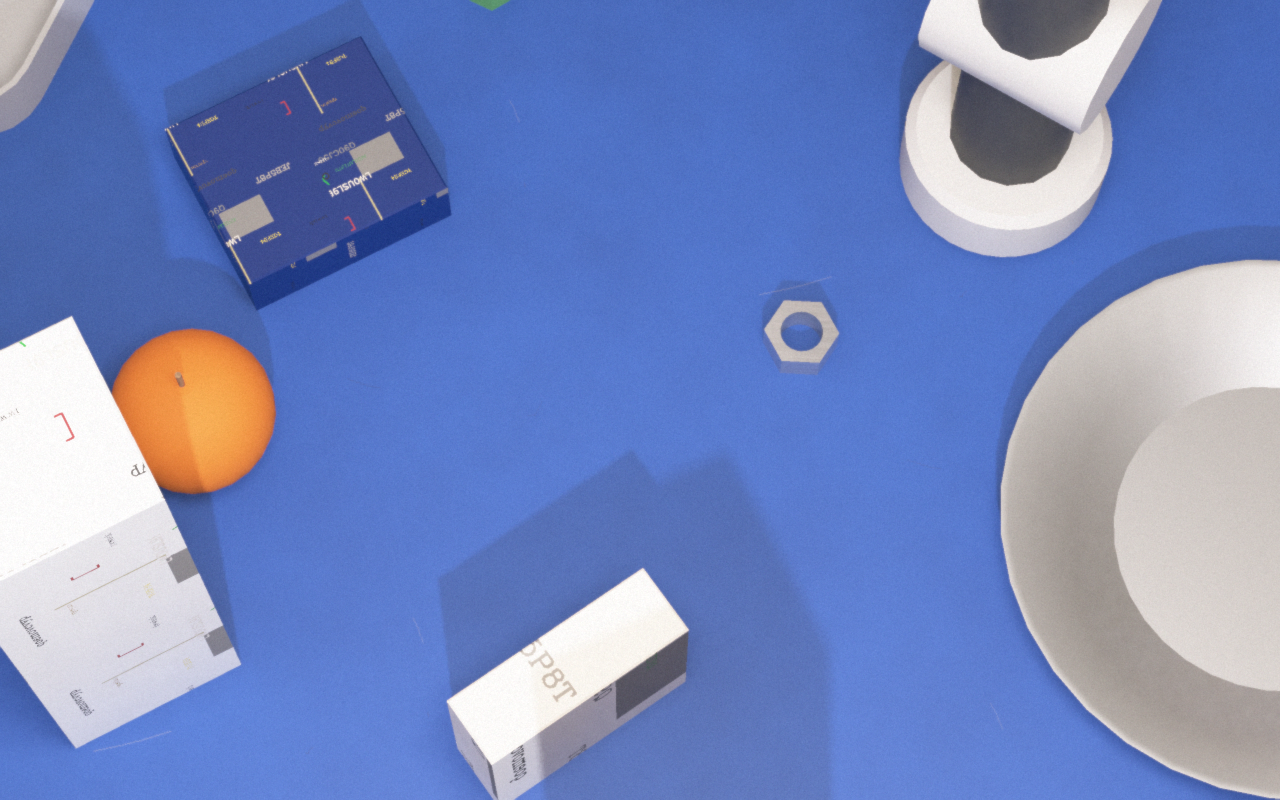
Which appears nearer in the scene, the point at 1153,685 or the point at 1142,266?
the point at 1153,685

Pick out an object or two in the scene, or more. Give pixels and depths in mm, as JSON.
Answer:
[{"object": "nut", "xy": [806, 317], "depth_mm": 1176}]

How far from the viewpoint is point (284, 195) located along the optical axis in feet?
3.84

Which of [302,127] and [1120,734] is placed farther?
[302,127]

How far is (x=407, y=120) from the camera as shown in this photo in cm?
118.3

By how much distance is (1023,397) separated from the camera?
1.17m

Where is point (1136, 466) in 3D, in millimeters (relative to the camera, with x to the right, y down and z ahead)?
(194, 26, 1159)

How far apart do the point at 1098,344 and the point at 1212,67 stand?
0.14 m

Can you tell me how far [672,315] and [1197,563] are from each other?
0.23 meters

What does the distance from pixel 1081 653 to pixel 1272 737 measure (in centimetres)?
7.8

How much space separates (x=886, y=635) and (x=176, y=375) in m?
0.29

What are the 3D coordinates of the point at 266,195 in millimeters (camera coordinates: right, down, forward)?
(-147, -81, 1172)

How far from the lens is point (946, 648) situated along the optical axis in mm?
1137

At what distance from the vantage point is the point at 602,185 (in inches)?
47.43

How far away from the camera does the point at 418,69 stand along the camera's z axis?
122.3cm

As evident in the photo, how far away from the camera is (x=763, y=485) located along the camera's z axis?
1.16 m

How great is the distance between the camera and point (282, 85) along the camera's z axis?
3.899 ft
